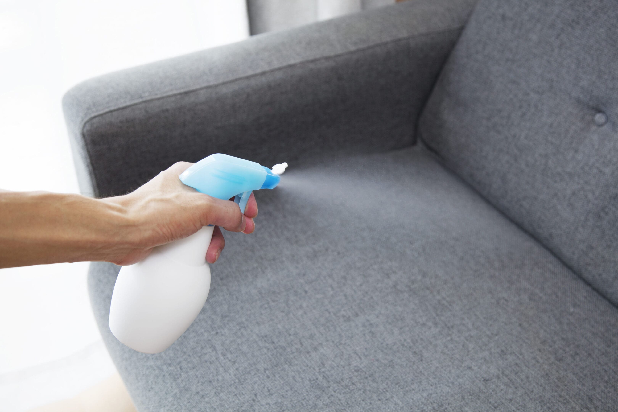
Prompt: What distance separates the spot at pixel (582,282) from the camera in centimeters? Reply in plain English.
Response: That's 85.2 centimeters.

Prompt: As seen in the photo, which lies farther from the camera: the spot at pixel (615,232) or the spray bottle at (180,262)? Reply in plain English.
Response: It would be the spot at pixel (615,232).

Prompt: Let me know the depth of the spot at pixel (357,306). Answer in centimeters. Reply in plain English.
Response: Looks like 78.1 centimeters.

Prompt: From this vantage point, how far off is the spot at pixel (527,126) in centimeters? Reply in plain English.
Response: 88.4 centimeters from the camera.

